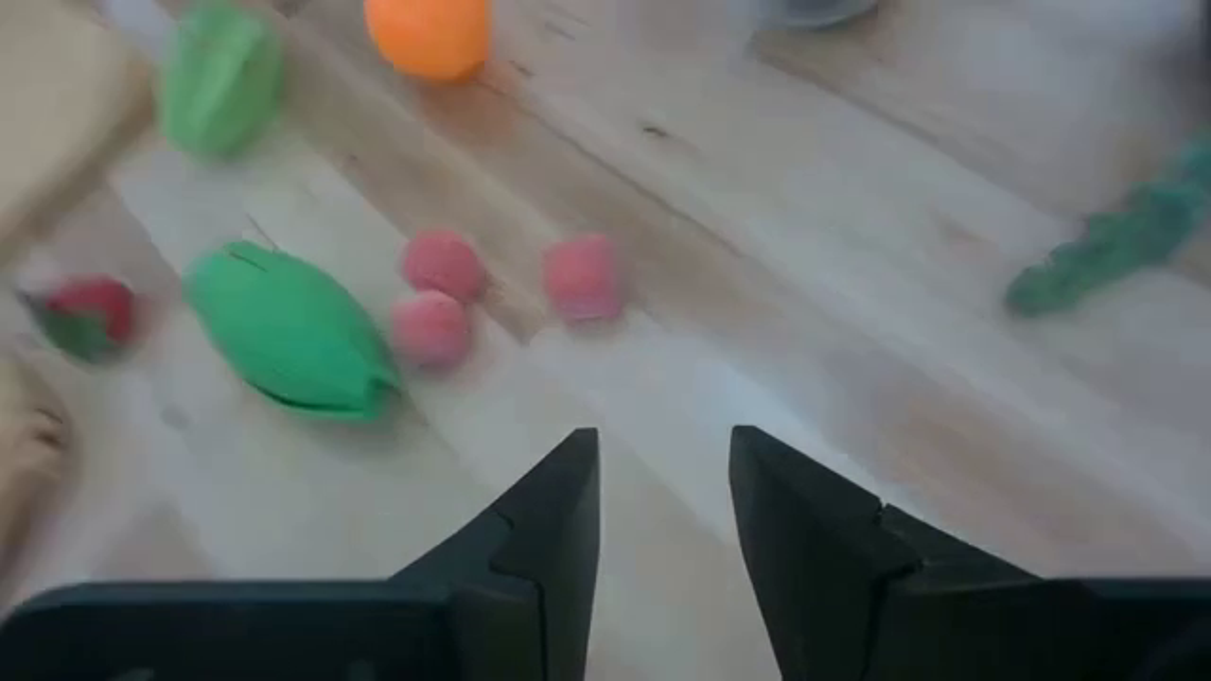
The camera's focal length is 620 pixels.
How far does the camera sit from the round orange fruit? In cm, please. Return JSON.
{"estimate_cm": 25.9}
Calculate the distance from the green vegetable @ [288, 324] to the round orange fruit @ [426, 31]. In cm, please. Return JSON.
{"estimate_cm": 13.9}
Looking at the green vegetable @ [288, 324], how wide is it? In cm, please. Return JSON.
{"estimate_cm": 4.6}
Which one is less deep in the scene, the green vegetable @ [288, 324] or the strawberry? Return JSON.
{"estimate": "green vegetable"}
